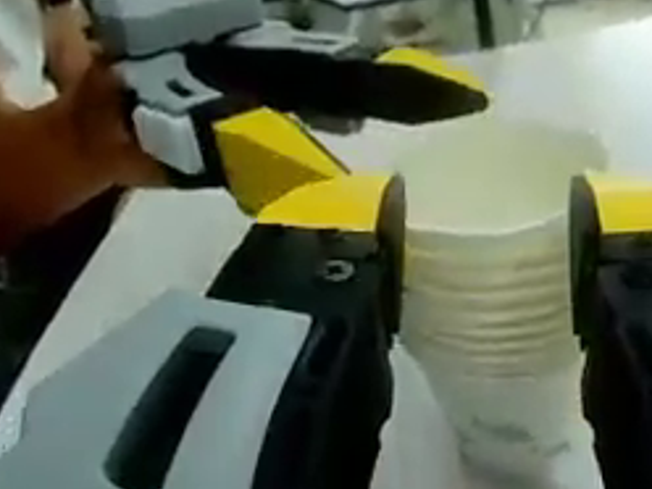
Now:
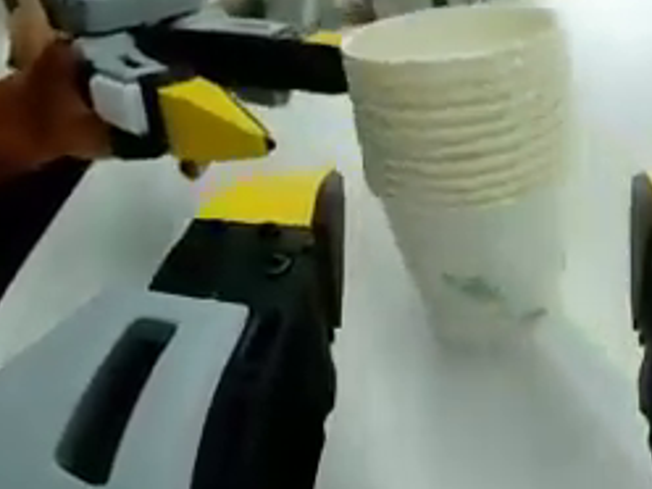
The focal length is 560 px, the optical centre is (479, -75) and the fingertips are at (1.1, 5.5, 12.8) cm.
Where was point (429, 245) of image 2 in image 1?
[459, 394]
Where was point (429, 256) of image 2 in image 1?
[463, 397]
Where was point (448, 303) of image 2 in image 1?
[478, 441]
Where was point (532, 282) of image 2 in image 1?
[557, 421]
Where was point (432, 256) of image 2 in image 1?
[465, 398]
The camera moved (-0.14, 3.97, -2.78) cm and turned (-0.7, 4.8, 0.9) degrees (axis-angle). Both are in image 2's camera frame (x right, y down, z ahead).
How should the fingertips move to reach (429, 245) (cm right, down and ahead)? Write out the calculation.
In image 1: (459, 394)
Lens distortion: too large to triangulate
Depth ≈ 15.6 cm
Right of the camera ≈ -1.6 cm
Down from the camera ≈ 10.2 cm
Offset = (right, down, depth) - fingertips = (-1.6, 10.2, 15.6) - (1.1, 5.5, 12.8) = (-2.7, 4.7, 2.8) cm
Between the fingers? no
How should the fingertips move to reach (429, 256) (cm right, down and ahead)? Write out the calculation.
In image 1: (463, 397)
Lens distortion: too large to triangulate
Depth ≈ 15.7 cm
Right of the camera ≈ -1.6 cm
Down from the camera ≈ 10.7 cm
Offset = (right, down, depth) - fingertips = (-1.6, 10.7, 15.7) - (1.1, 5.5, 12.8) = (-2.7, 5.2, 2.9) cm
Between the fingers? no
